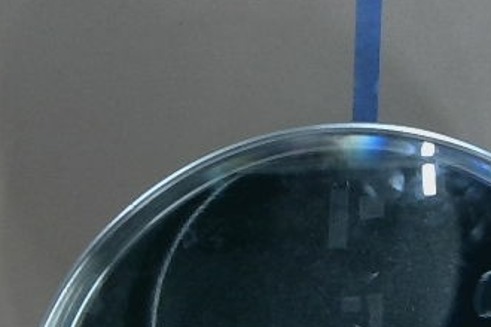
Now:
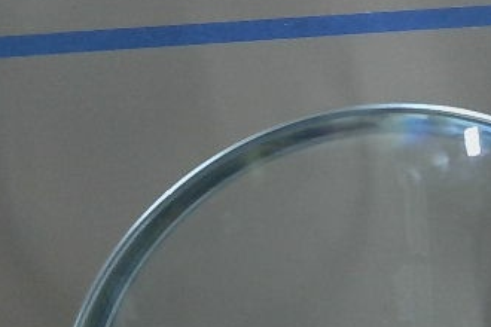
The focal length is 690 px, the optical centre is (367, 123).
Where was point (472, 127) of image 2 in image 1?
moved
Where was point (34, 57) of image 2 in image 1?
out of view
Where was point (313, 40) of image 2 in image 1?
out of view
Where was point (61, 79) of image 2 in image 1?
out of view
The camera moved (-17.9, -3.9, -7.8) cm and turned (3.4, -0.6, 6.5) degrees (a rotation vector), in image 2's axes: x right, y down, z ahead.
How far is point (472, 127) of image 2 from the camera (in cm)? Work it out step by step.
Same point in image 1: it moved, so can't triangulate
Depth by eye ≈ 22.8 cm
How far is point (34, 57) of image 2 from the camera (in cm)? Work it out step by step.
Same point in image 1: out of view, so can't triangulate
Depth by eye ≈ 32.6 cm
